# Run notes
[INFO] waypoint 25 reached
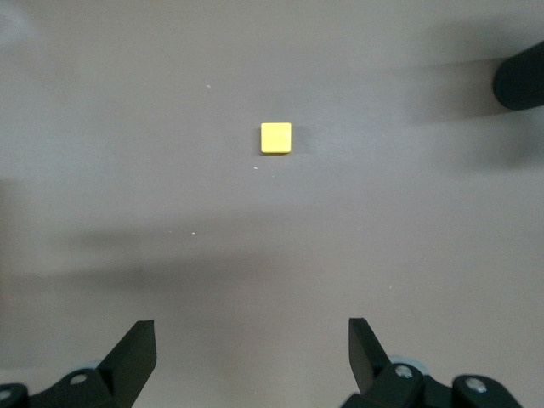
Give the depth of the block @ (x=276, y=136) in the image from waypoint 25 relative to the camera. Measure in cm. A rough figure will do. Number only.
56
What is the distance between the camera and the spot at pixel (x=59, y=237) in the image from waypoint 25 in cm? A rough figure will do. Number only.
64
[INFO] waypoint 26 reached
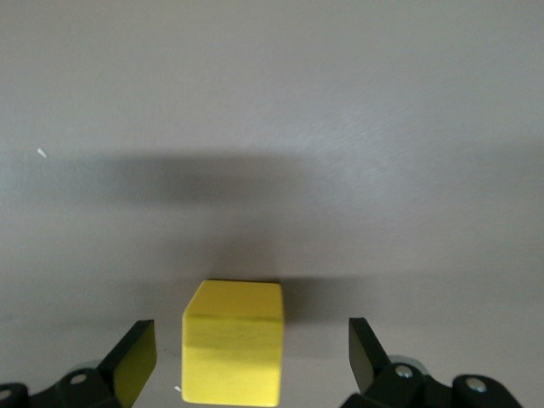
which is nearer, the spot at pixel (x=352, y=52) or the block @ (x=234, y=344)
block @ (x=234, y=344)
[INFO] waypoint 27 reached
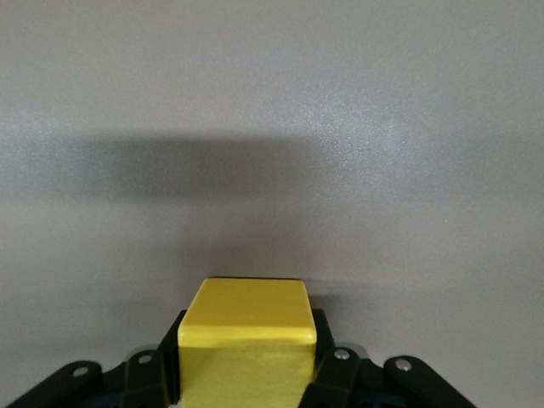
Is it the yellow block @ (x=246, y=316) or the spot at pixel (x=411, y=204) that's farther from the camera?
spot at pixel (x=411, y=204)
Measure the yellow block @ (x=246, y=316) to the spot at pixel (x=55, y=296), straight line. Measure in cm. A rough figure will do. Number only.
11
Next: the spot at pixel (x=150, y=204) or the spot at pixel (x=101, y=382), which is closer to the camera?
spot at pixel (x=101, y=382)
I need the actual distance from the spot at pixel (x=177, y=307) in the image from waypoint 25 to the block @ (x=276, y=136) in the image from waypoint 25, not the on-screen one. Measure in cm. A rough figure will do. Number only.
38
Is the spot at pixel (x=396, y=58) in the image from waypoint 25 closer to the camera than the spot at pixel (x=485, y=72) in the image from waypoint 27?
No
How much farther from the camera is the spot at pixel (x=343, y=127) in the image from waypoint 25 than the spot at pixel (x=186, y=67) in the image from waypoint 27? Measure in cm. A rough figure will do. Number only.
46
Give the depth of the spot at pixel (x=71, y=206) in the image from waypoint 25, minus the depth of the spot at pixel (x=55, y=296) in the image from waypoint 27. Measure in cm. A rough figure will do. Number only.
47
